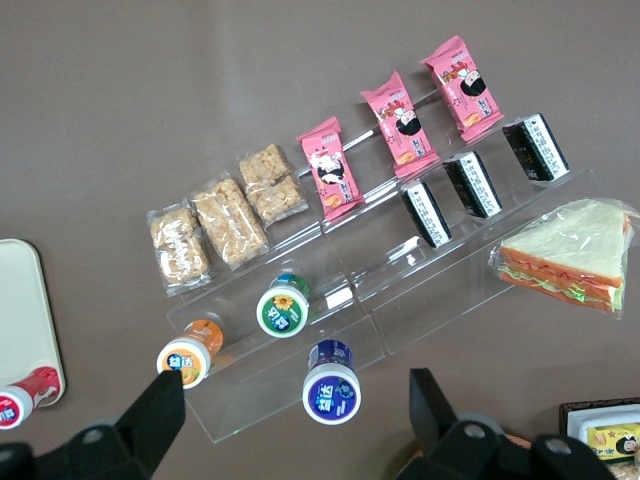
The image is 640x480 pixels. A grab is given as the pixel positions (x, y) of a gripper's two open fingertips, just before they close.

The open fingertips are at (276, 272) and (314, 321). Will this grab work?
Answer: Yes

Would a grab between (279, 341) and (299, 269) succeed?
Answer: Yes

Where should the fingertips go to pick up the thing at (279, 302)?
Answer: [[254, 292], [315, 316]]

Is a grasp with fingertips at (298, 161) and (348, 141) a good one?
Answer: Yes

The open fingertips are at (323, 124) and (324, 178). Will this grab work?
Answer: No

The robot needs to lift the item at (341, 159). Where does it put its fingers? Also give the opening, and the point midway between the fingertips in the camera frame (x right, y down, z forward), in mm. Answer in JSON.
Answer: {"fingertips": [[307, 181], [354, 164]], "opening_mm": 67, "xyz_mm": [9, -92, 523]}

